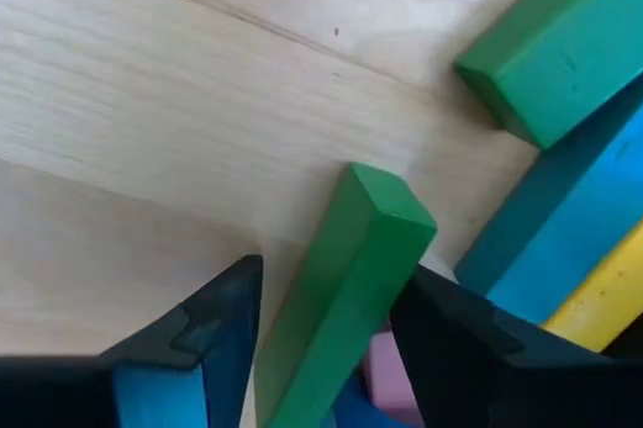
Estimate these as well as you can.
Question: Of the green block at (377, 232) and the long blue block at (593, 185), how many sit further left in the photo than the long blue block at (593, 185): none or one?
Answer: one

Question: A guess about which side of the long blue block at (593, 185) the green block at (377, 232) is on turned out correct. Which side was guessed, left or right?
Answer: left

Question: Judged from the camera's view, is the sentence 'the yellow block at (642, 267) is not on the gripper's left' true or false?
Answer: true

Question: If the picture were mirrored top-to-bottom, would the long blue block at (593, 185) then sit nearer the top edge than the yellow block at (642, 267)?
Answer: no

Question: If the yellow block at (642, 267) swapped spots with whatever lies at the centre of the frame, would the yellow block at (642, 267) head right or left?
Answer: left

